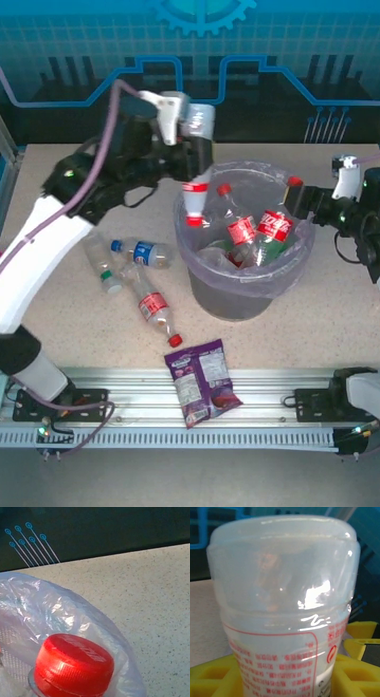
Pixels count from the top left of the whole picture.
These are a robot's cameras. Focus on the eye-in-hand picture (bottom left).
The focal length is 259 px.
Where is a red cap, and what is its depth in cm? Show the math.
Pixel: (73, 664)
Edges: (36, 660), (108, 687)
Span in pixels = √((108 - 36)² + (687 - 660)²) = 77 px
Physical span ≈ 2.9 cm
Depth = focal length × physical span / span in pixels = 259 × 2.9 / 77 = 9.8 cm
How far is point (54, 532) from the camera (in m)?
0.62
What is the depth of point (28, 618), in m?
0.16
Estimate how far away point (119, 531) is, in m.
0.55
